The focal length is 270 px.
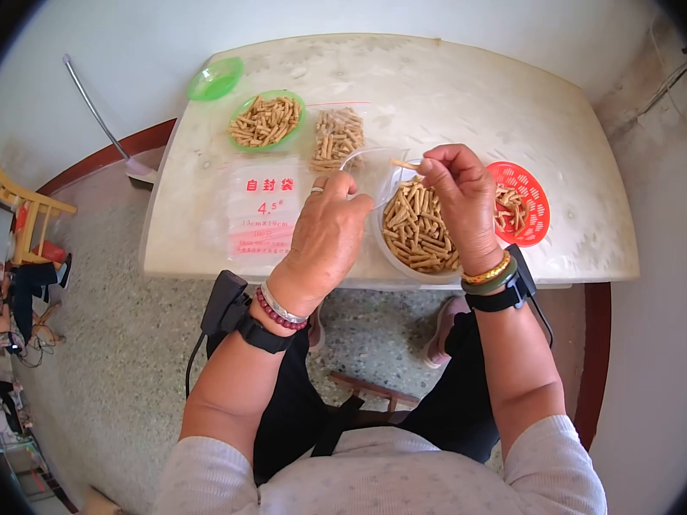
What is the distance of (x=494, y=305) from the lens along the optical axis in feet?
0.841

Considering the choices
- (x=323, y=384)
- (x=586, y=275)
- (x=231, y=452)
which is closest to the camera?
(x=231, y=452)

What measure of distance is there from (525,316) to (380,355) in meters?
0.635

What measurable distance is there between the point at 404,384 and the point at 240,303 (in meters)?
0.735

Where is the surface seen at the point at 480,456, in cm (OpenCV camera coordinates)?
(22.8, 33.1, 30.3)

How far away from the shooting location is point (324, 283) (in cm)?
25.2

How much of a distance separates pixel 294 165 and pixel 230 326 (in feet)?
1.046

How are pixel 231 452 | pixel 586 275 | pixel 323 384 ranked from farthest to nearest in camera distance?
pixel 323 384 > pixel 586 275 > pixel 231 452

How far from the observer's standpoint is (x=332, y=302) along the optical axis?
2.798 ft

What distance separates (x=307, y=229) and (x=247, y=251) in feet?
0.741

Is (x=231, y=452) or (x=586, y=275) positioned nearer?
(x=231, y=452)

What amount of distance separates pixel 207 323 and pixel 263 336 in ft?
0.217

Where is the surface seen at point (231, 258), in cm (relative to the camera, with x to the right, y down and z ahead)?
(-19.7, 0.0, 43.5)

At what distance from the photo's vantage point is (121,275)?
92.5 cm

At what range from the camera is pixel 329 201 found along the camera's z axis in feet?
0.829

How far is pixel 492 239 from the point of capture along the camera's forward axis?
0.802 feet

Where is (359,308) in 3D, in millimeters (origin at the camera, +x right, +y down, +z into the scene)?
(52, 167, 855)

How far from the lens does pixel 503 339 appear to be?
25.1cm

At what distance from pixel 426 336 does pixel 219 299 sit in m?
0.736

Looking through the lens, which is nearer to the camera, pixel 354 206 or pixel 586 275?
pixel 354 206

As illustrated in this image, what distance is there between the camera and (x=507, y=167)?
417mm

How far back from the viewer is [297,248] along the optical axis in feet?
0.859
